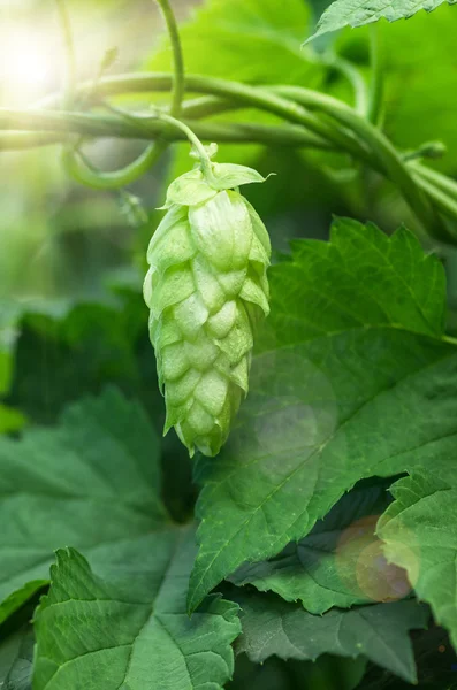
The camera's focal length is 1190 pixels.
A grasp on the green hop cone located at <206, 301> requires a jaw opening of about 0.9 inches.
The longest side of the green hop cone located at <206, 301> is approximately 2.1 inches.
From where the picture was taken, the green leaf located at <332, 631> is about 8.5 inches away.
The depth of the green hop cone located at <206, 301> is 8.6 inches.
